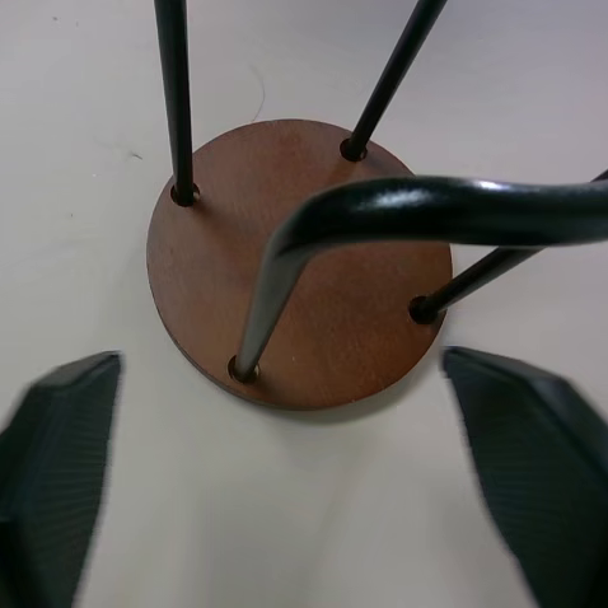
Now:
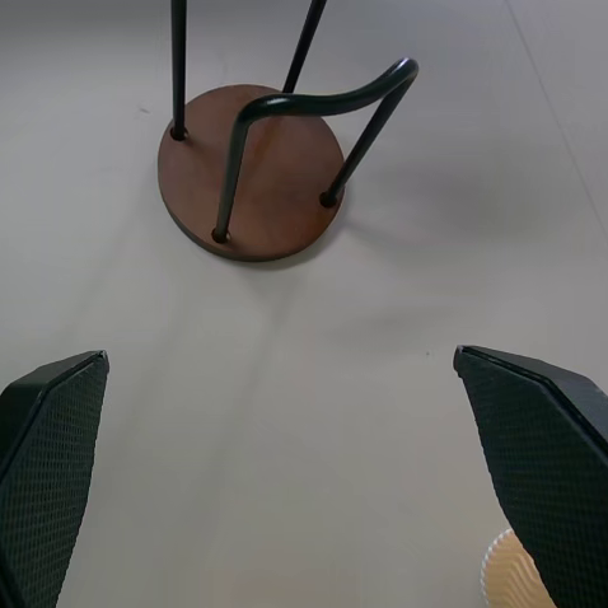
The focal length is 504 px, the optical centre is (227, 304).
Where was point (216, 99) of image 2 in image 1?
[246, 142]
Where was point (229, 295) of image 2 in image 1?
[255, 471]
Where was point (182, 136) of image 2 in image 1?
[190, 199]
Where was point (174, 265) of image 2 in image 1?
[167, 415]
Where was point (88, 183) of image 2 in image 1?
[37, 274]
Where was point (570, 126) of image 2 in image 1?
out of view
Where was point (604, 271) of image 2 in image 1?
out of view
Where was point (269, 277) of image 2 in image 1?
[321, 440]
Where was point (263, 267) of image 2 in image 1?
[313, 422]
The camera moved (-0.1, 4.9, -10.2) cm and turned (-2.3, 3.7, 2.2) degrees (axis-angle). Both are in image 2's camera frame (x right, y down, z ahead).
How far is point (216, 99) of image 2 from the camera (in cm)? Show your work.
Match in image 1: (246, 142)
Lens distortion: small
Without the rotation = (246, 142) rotated by (2.3, -3.7, -2.2) degrees = (207, 119)
Disparity in y = 119 − 99 = 20 px
Pixels from centre = 119 − 304 = -185 px
Depth = (focal length × move down − pixels from centre × move ahead) ÷ disparity = (504 × 4.9 − (-185) × (-10.2)) ÷ 20 = (2469.6 − 1887) ÷ 20 = 582.6 ÷ 20 = 29.1 cm
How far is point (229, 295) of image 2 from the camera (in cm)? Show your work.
Match in image 1: (255, 471)
Lens distortion: small
Without the rotation = (255, 471) rotated by (2.3, -3.7, -2.2) degrees = (228, 448)
Disparity in y = 448 − 295 = 153 px
Pixels from centre = 448 − 304 = 144 px
Depth = (focal length × move down − pixels from centre × move ahead) ÷ disparity = (504 × 4.9 − 144 × (-10.2)) ÷ 153 = (2469.6 − (-1468.8)) ÷ 153 = 3938.4 ÷ 153 = 25.7 cm
